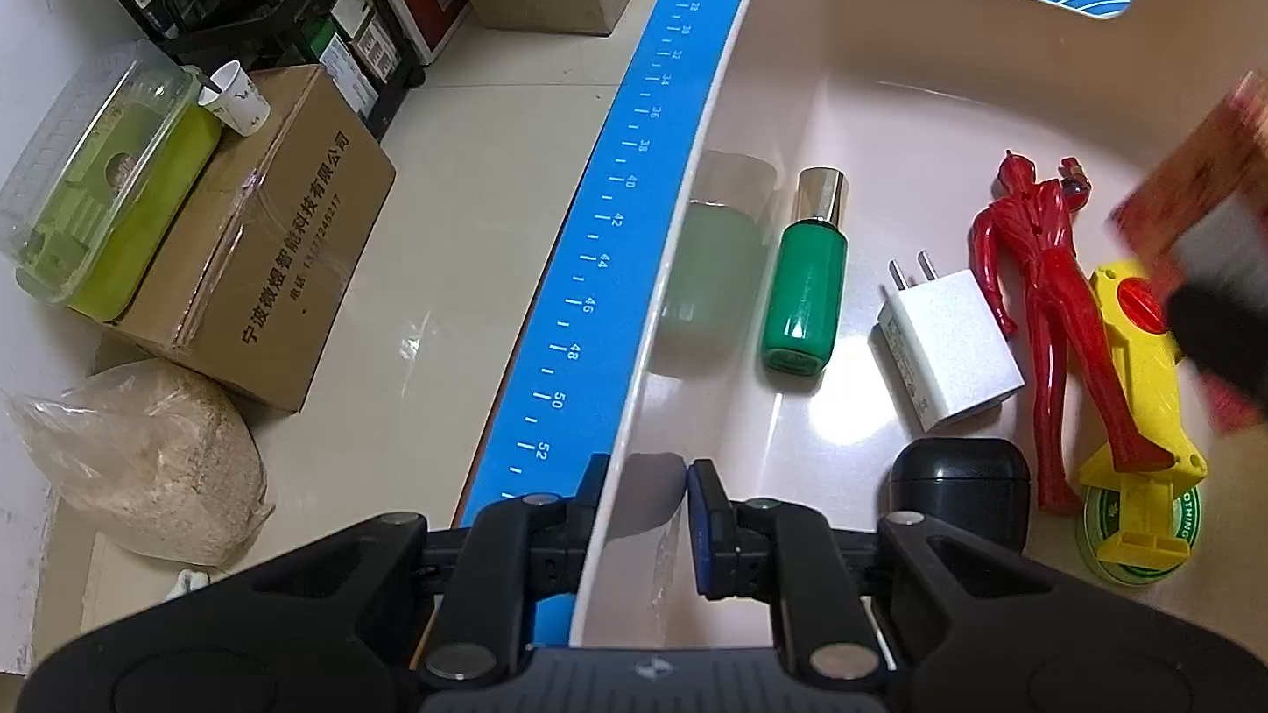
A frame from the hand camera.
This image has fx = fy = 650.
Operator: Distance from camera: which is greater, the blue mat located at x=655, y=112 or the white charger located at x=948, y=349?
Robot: blue mat
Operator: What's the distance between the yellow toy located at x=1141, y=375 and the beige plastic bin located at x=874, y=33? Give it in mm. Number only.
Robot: 178
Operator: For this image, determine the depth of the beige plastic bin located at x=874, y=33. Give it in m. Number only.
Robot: 0.255
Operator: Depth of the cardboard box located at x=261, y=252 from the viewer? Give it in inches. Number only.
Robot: 25.2
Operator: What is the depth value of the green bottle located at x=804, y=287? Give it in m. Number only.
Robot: 0.211
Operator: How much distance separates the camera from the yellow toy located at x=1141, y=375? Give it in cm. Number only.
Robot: 16.8
